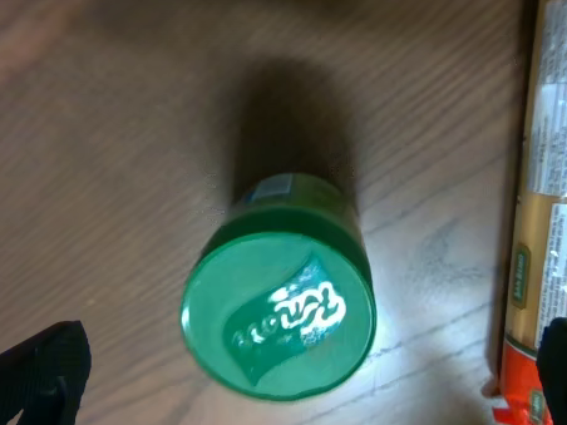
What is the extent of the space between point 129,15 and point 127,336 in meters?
0.17

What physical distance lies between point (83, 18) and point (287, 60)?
95 millimetres

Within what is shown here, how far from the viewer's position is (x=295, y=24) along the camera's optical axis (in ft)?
0.60

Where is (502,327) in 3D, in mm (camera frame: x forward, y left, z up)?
(220, -124, -65)

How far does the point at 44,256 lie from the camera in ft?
0.76

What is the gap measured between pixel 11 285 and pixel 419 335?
23.1 cm

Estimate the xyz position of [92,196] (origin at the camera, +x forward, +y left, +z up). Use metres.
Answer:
(0.219, 0.098, 0.008)

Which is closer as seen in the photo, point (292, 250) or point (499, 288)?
point (292, 250)

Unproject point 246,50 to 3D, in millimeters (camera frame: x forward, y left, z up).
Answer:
(188, 17, 75)

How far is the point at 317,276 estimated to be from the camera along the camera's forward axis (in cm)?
12.9

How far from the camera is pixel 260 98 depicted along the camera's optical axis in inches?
7.66

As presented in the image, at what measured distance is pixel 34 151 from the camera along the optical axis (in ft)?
0.70

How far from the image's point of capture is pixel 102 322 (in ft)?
0.80

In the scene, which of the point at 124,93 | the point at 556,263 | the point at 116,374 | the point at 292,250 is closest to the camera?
the point at 292,250

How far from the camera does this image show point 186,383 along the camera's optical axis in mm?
251

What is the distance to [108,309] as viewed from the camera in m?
0.24

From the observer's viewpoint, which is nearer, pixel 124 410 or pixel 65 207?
pixel 65 207

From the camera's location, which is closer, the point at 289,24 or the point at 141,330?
the point at 289,24

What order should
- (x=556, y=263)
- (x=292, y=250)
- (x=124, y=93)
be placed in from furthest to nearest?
1. (x=124, y=93)
2. (x=556, y=263)
3. (x=292, y=250)

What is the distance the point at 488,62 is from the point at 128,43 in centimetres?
16.6

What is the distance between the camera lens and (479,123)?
0.19m

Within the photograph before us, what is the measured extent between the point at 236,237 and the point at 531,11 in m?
0.16
